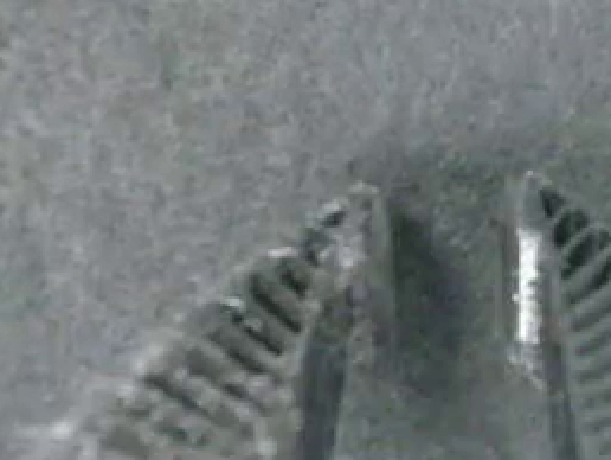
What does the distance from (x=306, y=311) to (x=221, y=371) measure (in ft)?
0.034

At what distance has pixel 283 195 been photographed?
12.9 cm

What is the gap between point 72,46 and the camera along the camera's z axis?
0.127 m

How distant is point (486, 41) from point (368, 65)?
0.014 meters

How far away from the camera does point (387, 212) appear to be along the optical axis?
0.128 m

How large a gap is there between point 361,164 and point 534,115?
0.021 m

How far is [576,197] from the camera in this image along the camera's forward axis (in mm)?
127

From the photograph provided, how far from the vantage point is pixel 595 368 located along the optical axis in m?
0.099

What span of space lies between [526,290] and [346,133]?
0.029m

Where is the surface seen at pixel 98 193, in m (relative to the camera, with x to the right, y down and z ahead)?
(-0.024, -0.005, 0.130)

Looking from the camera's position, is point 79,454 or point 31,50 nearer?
point 79,454

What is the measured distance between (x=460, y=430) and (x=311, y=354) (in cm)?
3.6

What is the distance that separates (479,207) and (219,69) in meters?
0.035

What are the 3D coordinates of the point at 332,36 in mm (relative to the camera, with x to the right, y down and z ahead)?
(3, -22, 125)

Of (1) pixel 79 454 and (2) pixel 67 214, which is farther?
(2) pixel 67 214

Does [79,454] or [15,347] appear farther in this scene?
[15,347]

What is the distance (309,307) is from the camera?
0.108 m

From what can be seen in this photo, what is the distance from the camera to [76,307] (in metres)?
0.133

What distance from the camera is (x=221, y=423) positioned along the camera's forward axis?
0.318 ft

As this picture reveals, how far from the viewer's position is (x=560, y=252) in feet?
0.371

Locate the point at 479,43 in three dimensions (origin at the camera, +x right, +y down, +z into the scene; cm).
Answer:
(2.0, -2.2, 12.4)
